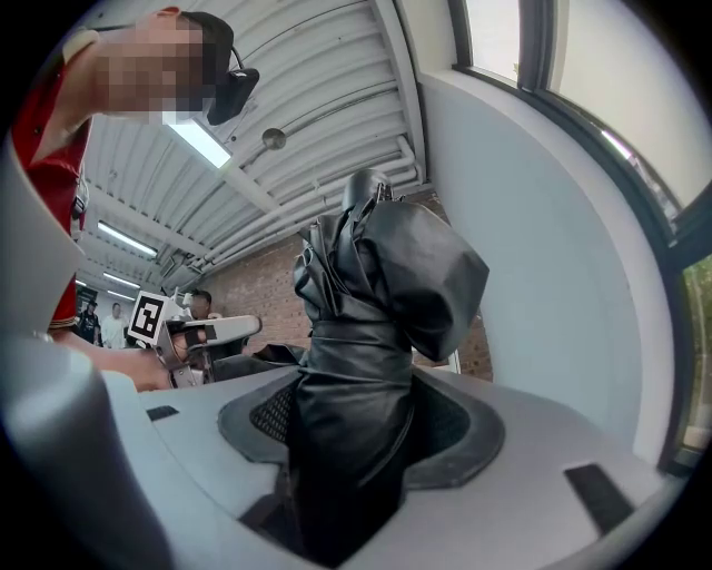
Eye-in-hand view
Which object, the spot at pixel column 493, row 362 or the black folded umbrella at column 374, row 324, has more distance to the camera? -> The spot at pixel column 493, row 362.
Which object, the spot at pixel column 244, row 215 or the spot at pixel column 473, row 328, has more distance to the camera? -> The spot at pixel column 244, row 215.
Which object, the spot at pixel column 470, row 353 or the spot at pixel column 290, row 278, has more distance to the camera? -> The spot at pixel column 290, row 278.
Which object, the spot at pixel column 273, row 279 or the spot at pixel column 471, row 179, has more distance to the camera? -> The spot at pixel column 273, row 279.
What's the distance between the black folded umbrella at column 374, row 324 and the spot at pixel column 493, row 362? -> 59.3 inches.
